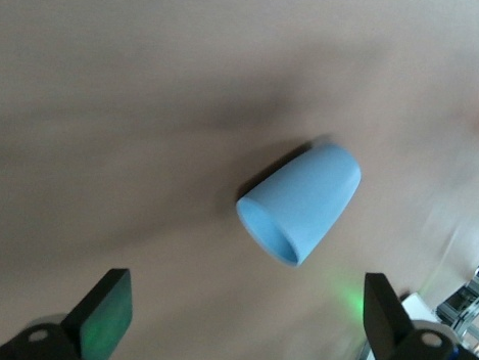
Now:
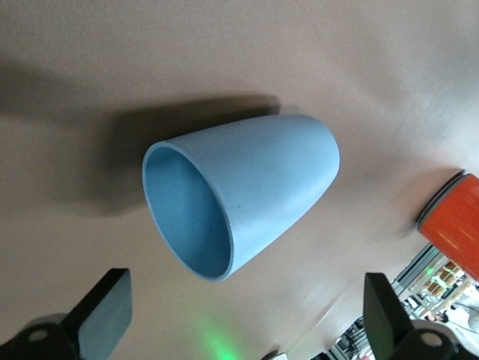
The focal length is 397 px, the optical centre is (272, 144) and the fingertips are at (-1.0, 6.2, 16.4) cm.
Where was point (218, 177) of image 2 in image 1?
[277, 210]
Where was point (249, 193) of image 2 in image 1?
[297, 213]
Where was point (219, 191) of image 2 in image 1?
[279, 218]
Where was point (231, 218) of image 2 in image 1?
[290, 232]
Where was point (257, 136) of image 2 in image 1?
[298, 172]
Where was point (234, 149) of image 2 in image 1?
[284, 188]
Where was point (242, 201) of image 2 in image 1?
[295, 219]
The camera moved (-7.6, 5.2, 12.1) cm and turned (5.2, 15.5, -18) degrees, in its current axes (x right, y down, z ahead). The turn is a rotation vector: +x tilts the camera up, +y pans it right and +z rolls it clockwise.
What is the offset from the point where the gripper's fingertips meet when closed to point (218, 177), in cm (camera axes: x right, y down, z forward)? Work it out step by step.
Match in image 1: (277, 210)
Lens distortion: small
Without the rotation = (277, 210) rotated by (-5.2, -15.5, 18) degrees = (140, 232)
Parallax in x = 140 - 218 = -78 px
Pixels from centre = 140 - 272 = -132 px
Depth = (focal length · move right - pixels from centre · move ahead) / parallax = (397 · (-7.6) - (-132) · 12.1) / (-78) = (-3017.2 - (-1597.2)) / (-78) = -1420 / (-78) = 18.2 cm
Right of the camera = (x - centre x) · depth / focal length = (218 - 272) · 18.2 / 397 = -2.5 cm
Down from the camera = (y - centre y) · depth / focal length = (177 - 144) · 18.2 / 397 = 1.5 cm
Offset = (right, down, depth) - fingertips = (-2.5, 1.5, 18.2) - (-1.0, 6.2, 16.4) = (-1.5, -4.7, 1.8) cm
Is that point where the fingertips would close? no
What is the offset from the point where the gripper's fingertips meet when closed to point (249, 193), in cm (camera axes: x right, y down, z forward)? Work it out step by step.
Match in image 1: (297, 213)
Lens distortion: small
Without the rotation = (297, 213) rotated by (-5.2, -15.5, 18) degrees = (160, 240)
Parallax in x = 160 - 249 = -89 px
Pixels from centre = 160 - 272 = -112 px
Depth = (focal length · move right - pixels from centre · move ahead) / parallax = (397 · (-7.6) - (-112) · 12.1) / (-89) = (-3017.2 - (-1355.2)) / (-89) = -1662 / (-89) = 18.7 cm
Right of the camera = (x - centre x) · depth / focal length = (249 - 272) · 18.7 / 397 = -1.1 cm
Down from the camera = (y - centre y) · depth / focal length = (193 - 144) · 18.7 / 397 = 2.3 cm
Offset = (right, down, depth) - fingertips = (-1.1, 2.3, 18.7) - (-1.0, 6.2, 16.4) = (-0.1, -3.9, 2.3) cm
Is that point where the fingertips would close? no
